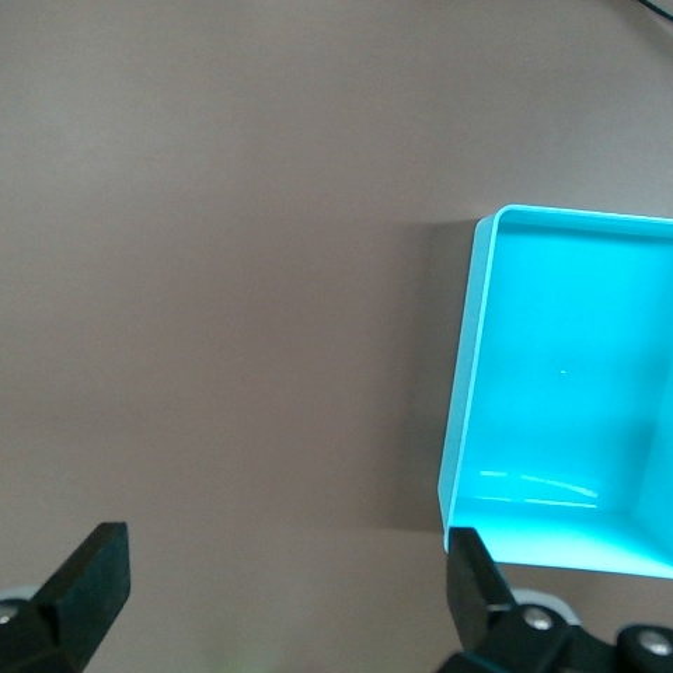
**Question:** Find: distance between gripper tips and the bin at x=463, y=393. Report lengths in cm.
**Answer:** 36.8 cm.

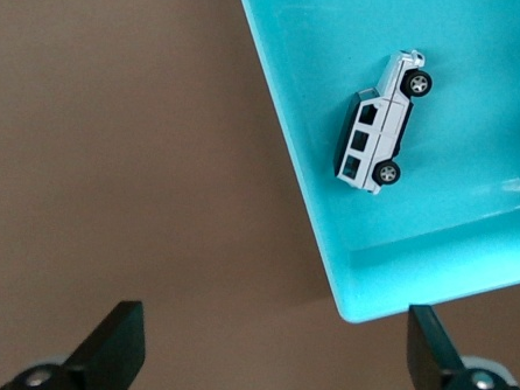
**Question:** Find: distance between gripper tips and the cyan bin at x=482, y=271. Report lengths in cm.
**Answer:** 28.6 cm.

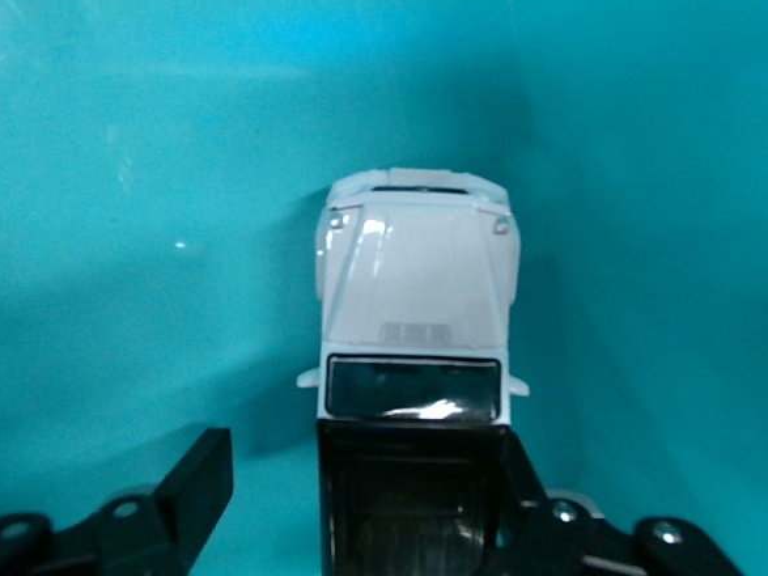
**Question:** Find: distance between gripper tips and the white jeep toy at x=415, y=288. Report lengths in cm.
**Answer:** 7.0 cm.

